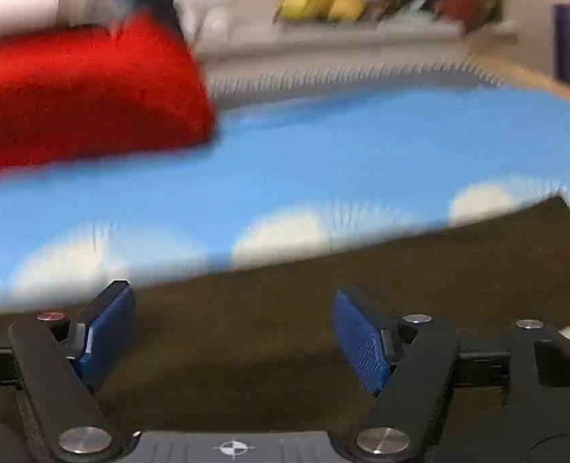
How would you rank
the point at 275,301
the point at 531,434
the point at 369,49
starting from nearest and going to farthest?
the point at 531,434
the point at 275,301
the point at 369,49

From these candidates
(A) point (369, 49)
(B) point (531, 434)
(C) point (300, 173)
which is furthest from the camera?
(A) point (369, 49)

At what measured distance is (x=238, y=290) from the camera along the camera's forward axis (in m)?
0.582

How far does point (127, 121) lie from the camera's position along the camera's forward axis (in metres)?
0.936

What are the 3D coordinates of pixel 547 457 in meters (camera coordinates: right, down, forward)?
(0.034, 0.030, 0.056)

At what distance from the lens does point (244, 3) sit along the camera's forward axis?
1.803 m

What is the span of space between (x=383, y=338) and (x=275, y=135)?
3.230 feet

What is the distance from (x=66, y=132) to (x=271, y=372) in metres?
0.702

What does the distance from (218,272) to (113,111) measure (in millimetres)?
467

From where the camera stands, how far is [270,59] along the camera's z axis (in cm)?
145.3

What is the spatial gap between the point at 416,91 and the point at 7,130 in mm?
987

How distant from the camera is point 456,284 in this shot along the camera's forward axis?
1.840 ft

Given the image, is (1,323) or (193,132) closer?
(1,323)

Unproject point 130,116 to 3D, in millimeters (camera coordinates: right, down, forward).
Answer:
(-297, -219, 931)

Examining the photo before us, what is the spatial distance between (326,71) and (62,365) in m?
1.498

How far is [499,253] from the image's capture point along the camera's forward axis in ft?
1.970

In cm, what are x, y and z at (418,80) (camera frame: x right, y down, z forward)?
(37.9, -41.2, 134.9)

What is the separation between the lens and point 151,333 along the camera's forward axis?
0.495 meters

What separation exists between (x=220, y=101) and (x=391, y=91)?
1.516 ft

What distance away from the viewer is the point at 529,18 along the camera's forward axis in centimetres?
141.4

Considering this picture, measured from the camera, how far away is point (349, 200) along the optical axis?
0.775 m

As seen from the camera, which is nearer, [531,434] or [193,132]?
[531,434]

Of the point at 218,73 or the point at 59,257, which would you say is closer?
the point at 59,257
